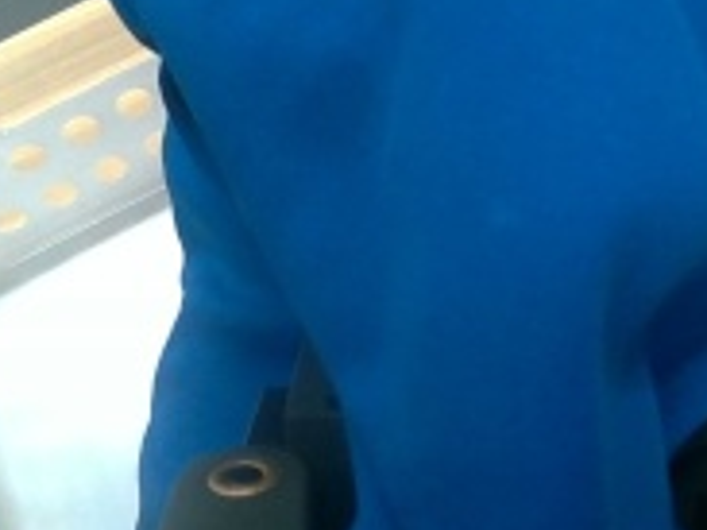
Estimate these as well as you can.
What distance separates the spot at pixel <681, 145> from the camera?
I'd estimate 6cm.
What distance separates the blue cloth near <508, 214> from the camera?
I'd estimate 6cm.
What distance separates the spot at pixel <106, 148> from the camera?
I'd estimate 21cm.
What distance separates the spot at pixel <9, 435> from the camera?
I'd estimate 20cm.
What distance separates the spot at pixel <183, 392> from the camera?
I'd estimate 10cm.
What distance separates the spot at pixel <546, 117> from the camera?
I'd estimate 6cm.
